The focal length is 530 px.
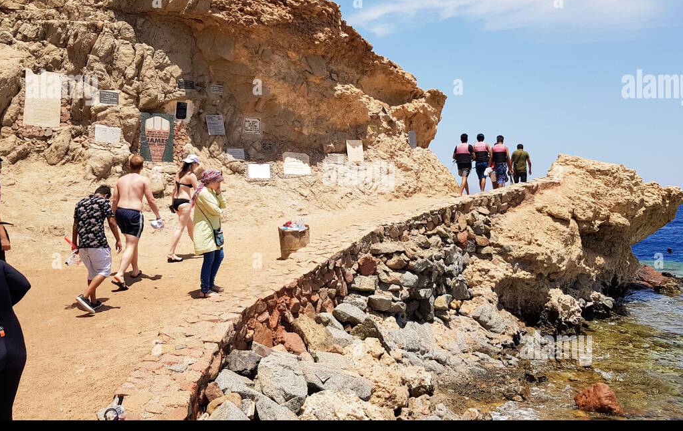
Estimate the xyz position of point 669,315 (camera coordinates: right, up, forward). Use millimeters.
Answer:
(9544, -2920, 15173)

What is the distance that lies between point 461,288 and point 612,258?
308 inches

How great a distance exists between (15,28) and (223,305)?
8.89 metres

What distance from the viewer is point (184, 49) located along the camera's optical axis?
13658 mm

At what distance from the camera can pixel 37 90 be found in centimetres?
1115

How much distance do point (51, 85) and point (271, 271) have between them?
23.8 ft

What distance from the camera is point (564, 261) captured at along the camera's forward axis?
13298 mm

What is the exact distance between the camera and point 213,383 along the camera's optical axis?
181 inches

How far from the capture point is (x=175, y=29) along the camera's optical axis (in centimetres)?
1352

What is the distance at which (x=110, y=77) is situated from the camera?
40.0 feet

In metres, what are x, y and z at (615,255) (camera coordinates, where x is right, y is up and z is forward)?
(8.54, -1.25, 16.29)

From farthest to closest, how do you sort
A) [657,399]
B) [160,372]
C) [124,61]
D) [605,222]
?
[605,222], [124,61], [657,399], [160,372]

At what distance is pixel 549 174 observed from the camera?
1573 centimetres

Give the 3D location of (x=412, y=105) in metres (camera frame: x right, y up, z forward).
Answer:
(2.41, 3.72, 17.80)

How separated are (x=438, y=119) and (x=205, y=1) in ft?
30.0

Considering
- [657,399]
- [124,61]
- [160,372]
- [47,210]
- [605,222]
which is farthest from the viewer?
[605,222]

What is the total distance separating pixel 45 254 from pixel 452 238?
26.3ft

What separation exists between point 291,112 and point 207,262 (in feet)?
30.7

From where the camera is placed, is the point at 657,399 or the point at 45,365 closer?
the point at 45,365

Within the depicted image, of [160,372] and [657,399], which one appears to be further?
[657,399]

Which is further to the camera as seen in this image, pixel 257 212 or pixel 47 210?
pixel 257 212

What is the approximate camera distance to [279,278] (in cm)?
714

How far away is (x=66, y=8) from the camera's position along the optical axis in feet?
38.4
